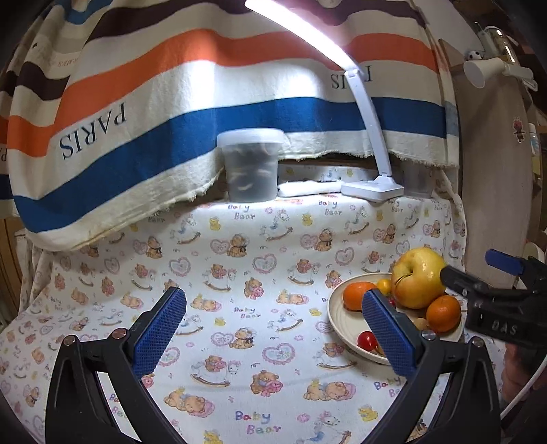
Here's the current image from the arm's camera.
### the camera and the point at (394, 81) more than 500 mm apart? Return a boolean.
false

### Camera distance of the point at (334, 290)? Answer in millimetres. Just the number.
277

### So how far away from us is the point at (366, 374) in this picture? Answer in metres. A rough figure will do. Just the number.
0.16

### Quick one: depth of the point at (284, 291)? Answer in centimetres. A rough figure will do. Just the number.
32

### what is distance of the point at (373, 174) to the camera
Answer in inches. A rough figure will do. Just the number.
17

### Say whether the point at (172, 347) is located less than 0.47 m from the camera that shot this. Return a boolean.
true

